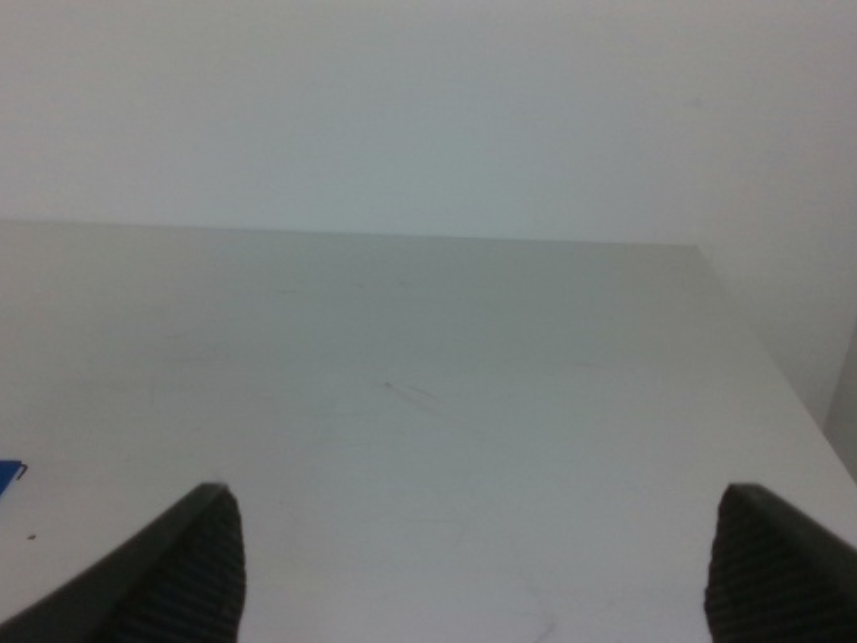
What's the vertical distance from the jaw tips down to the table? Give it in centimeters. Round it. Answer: 17
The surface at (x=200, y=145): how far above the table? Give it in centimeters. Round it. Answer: 7
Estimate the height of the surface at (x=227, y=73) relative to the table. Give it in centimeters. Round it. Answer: 12
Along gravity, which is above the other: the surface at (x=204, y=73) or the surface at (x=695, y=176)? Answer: surface at (x=204, y=73)
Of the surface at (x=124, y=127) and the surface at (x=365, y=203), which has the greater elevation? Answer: surface at (x=124, y=127)
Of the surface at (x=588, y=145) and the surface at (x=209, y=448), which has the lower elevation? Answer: surface at (x=209, y=448)
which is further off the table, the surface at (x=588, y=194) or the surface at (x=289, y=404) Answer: surface at (x=588, y=194)
